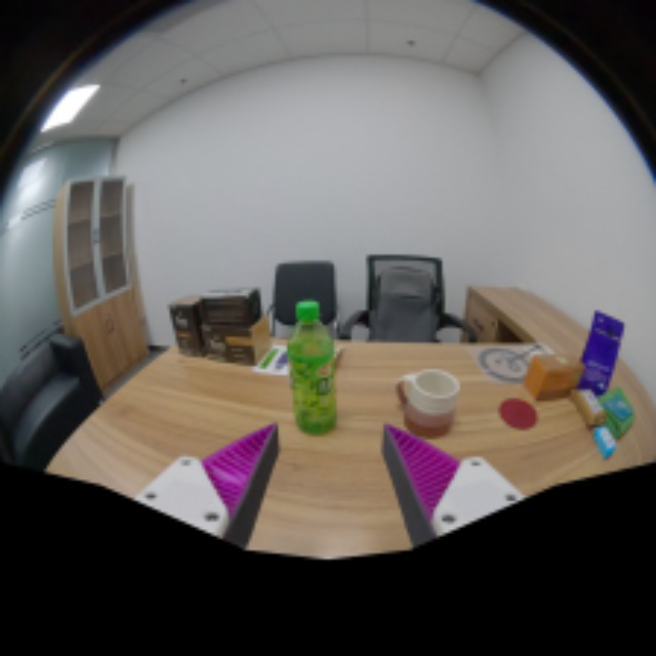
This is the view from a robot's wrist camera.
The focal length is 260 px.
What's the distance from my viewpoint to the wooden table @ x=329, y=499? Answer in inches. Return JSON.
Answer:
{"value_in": 12.2}
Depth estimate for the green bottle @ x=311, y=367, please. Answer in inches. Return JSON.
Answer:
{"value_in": 15.2}
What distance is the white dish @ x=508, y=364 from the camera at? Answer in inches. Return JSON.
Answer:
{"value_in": 22.6}
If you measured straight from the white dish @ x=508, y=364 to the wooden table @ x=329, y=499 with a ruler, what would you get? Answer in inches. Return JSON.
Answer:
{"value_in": 22.8}
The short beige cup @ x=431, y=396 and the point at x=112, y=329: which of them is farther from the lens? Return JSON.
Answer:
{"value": "point at x=112, y=329"}
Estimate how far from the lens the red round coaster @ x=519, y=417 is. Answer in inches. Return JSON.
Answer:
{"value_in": 15.7}
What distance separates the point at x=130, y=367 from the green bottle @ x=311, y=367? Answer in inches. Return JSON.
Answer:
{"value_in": 108.5}
